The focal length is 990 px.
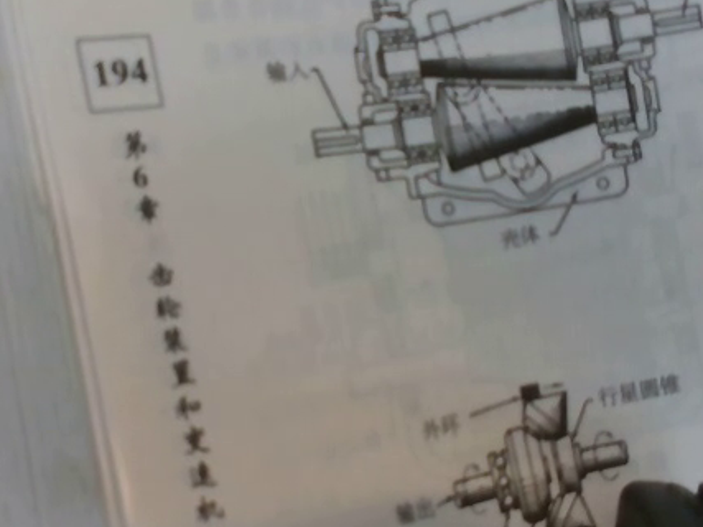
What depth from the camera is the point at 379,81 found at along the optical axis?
124 millimetres

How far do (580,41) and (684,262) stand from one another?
3.2cm

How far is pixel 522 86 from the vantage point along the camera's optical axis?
0.130 meters

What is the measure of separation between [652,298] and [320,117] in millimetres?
49

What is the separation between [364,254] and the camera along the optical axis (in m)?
0.121

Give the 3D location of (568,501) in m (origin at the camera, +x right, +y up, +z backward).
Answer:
(0.027, -0.030, -0.125)

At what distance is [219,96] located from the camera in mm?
118

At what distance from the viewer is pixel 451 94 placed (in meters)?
0.127

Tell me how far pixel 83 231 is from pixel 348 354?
3.4 cm

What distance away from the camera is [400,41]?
12.6 cm

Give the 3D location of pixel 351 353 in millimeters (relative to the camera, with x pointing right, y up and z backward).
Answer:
(0, -11, -119)

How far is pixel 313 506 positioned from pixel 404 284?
0.029m

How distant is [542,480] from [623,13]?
0.062m

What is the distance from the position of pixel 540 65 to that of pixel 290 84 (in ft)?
0.109

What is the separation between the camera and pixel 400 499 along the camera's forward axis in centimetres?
11.9

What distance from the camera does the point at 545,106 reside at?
130 millimetres

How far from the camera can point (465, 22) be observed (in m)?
0.129

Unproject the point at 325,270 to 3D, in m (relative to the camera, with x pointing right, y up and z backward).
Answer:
(-0.003, -0.001, -0.119)
